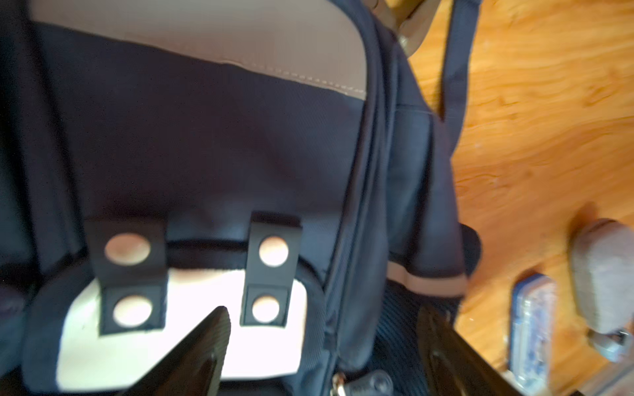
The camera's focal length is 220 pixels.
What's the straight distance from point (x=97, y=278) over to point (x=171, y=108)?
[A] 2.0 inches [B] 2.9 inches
[B]
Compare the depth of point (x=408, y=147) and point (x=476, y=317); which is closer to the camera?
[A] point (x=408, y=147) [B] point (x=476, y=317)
[A]
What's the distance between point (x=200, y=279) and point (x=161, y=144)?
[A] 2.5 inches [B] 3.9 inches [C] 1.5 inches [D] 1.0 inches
[A]
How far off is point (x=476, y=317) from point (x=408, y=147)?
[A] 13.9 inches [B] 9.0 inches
[B]
